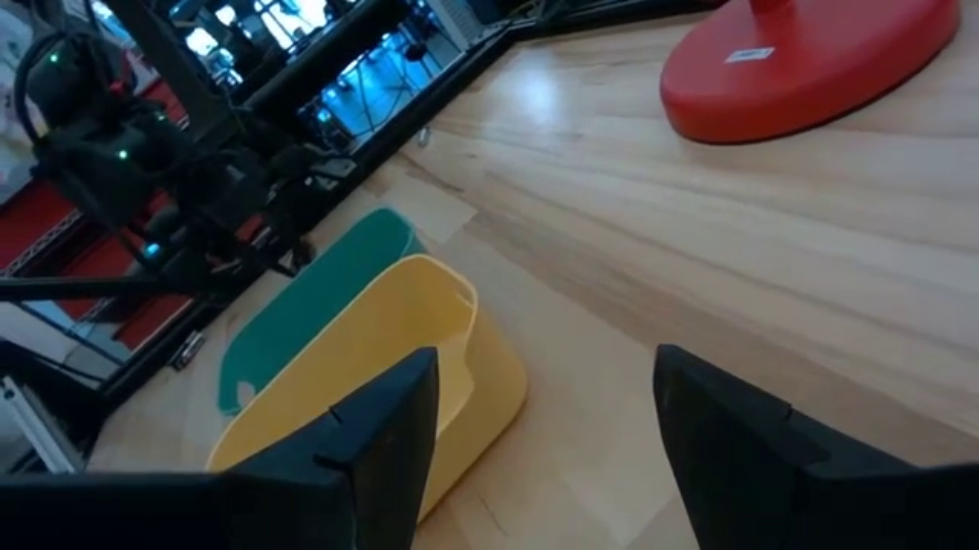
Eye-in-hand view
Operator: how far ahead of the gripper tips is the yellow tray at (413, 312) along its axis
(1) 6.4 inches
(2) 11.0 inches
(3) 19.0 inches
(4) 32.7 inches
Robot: (1)
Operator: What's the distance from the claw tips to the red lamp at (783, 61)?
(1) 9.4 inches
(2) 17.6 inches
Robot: (1)
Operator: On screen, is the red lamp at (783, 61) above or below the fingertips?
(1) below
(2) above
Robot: (2)
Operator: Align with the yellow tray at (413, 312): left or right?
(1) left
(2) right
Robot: (1)
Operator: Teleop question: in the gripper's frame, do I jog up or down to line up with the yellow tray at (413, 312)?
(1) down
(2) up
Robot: (1)
